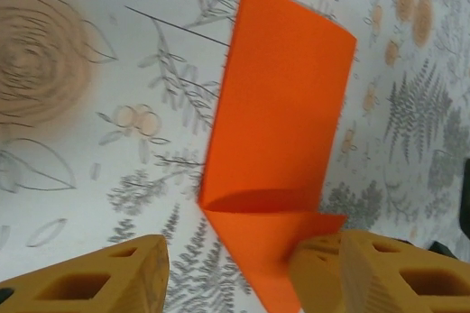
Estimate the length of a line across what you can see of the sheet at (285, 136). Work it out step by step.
Actual size ≈ 15.7 cm
Edge pixels: (254, 291), (311, 10)
Size in the image = √((311 - 254)² + (291 - 10)²) = 287 px
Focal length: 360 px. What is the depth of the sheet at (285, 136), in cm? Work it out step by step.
Depth = focal length × actual size / size in the image = 360 × 15.7 / 287 = 19.7 cm
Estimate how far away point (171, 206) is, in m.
0.151
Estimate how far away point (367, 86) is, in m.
0.249
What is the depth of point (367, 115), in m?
0.257
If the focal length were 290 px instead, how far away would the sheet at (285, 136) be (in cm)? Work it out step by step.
Depth = focal length × actual size / size in the image = 290 × 15.7 / 287 = 15.9 cm
